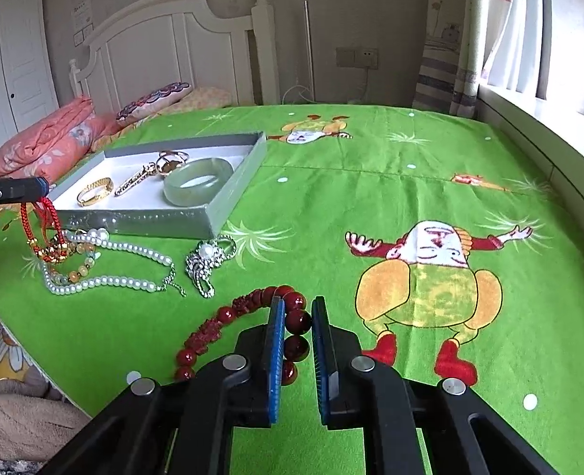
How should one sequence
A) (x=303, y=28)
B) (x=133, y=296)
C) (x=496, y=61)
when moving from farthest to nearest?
1. (x=303, y=28)
2. (x=496, y=61)
3. (x=133, y=296)

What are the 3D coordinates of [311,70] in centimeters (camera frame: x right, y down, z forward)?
(7.8, -70.4, 109.5)

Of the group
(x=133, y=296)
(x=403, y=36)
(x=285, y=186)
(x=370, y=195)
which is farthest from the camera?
(x=403, y=36)

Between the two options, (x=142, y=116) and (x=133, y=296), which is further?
(x=142, y=116)

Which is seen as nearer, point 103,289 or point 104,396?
point 104,396

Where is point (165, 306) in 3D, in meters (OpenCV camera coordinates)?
(-0.088, 0.048, 0.187)

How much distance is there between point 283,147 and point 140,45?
4.872ft

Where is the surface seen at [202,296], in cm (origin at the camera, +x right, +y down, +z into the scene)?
(-6.2, 4.0, 19.2)

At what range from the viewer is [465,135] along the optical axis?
0.39 metres

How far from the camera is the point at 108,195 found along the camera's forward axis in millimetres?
334

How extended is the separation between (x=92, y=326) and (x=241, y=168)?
19.2cm

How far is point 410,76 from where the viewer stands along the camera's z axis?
1006mm

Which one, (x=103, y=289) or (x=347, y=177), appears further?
(x=347, y=177)

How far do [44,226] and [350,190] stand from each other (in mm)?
279

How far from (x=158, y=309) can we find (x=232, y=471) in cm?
12.0

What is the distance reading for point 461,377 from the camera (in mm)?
126

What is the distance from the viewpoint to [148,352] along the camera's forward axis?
0.16 m

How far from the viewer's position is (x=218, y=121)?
21.16 inches

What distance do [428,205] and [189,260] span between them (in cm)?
21.2

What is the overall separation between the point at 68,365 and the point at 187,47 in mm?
1482

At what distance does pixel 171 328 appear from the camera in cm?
17.2

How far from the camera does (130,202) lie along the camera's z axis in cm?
30.8

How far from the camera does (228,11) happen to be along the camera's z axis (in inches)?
40.48
